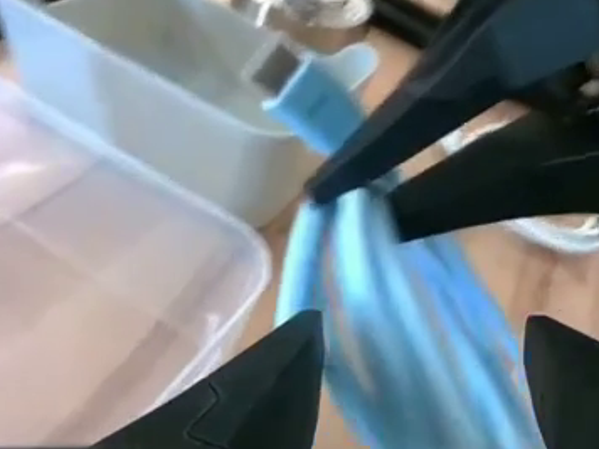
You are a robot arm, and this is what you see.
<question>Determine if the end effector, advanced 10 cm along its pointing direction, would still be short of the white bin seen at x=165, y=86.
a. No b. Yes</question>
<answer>b. Yes</answer>
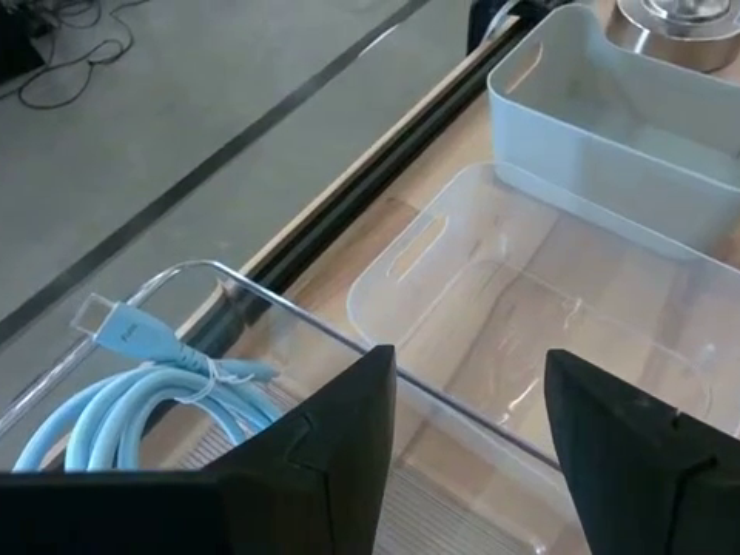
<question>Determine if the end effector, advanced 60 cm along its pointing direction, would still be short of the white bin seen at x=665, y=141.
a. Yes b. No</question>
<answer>b. No</answer>
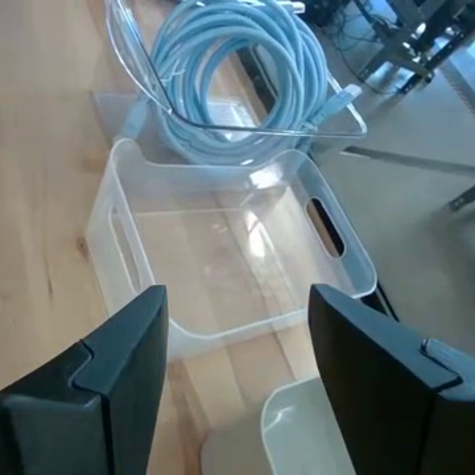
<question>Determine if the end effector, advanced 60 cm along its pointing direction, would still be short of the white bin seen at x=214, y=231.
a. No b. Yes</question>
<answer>a. No</answer>
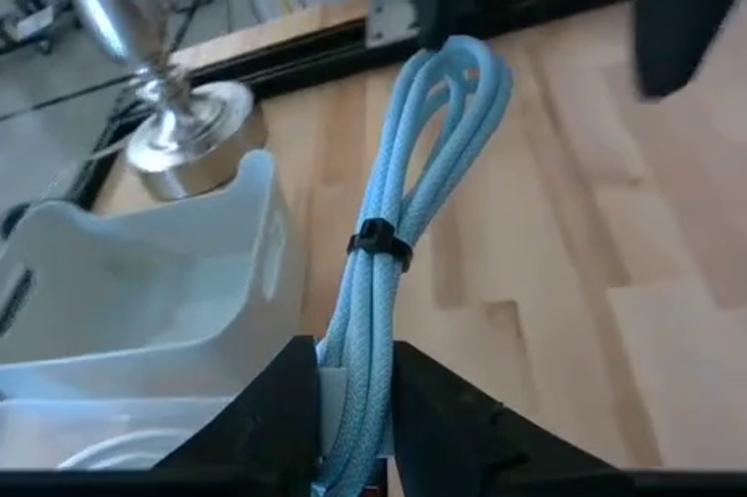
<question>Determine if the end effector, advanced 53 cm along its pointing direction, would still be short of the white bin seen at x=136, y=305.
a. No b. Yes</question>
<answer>a. No</answer>
